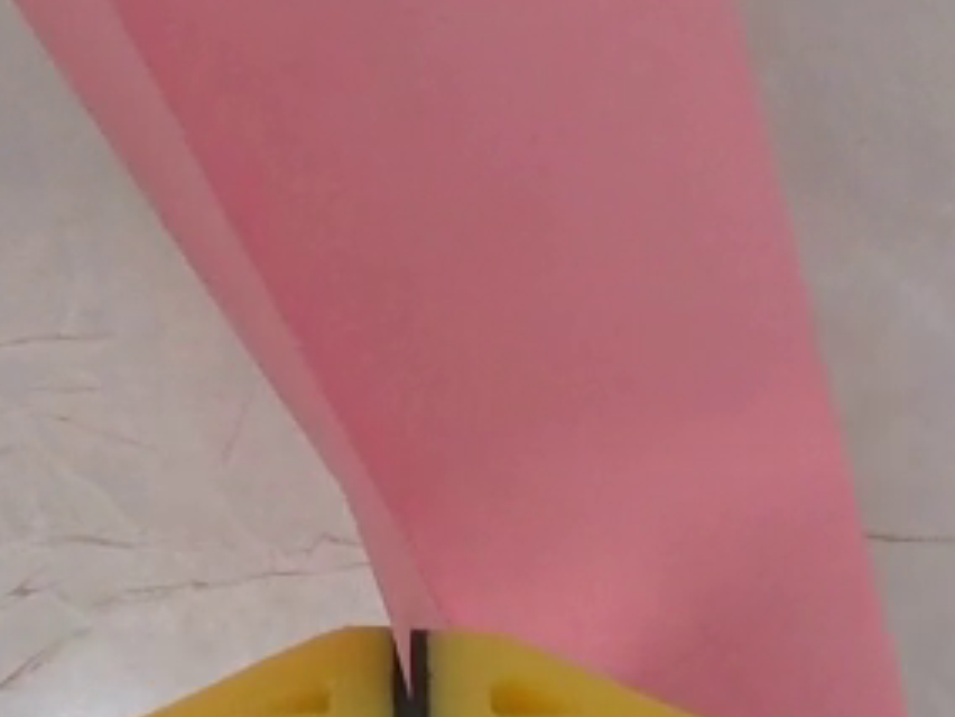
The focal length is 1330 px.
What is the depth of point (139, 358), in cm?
16.6
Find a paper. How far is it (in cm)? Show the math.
Position in the image: (391, 18)
Opposite edges: (246, 340), (738, 30)
Size in pixels = sqrt((738 - 246)^2 + (340 - 30)^2) = 582 px
Real size ≈ 7.2 cm
Distance = focal length * real size / size in pixels = 1330 * 7.2 / 582 = 16.5 cm
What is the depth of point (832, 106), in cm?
16.3
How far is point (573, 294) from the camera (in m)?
0.162
